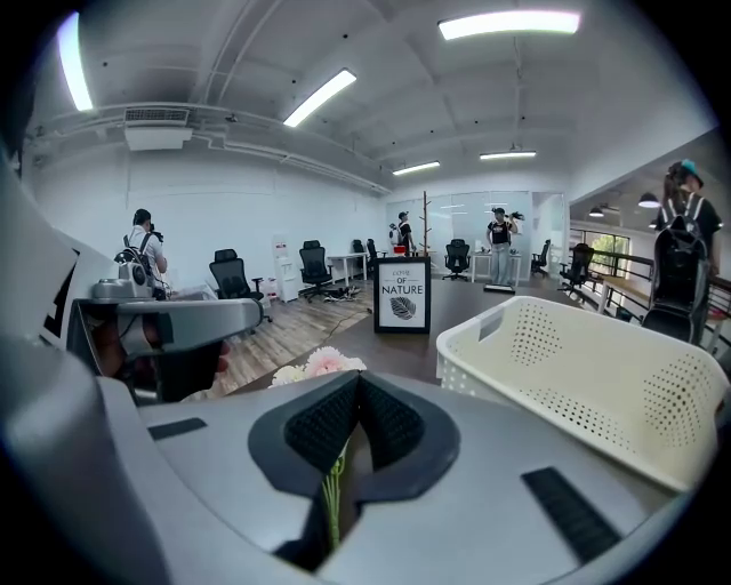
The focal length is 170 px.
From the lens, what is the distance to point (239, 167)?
2.418 metres

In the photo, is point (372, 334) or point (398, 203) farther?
point (398, 203)

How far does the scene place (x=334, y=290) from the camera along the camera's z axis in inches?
135.52

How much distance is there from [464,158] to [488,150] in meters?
0.696

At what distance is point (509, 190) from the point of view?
10.542 feet

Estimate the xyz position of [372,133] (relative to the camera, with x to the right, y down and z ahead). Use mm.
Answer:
(268, -3754, 3347)

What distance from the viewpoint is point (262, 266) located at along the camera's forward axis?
3028mm

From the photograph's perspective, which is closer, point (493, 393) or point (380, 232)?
point (493, 393)

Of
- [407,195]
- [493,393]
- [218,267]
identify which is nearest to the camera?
[493,393]

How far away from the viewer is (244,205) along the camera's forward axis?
8.685 ft

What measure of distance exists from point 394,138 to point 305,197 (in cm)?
273.6

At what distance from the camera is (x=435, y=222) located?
15.292 ft

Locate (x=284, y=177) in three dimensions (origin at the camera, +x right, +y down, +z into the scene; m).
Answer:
(-1.639, -2.359, 3.143)

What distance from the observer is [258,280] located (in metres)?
2.433

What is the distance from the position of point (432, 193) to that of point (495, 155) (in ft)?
6.864

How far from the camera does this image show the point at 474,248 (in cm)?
409.2

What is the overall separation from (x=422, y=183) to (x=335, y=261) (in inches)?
141.04
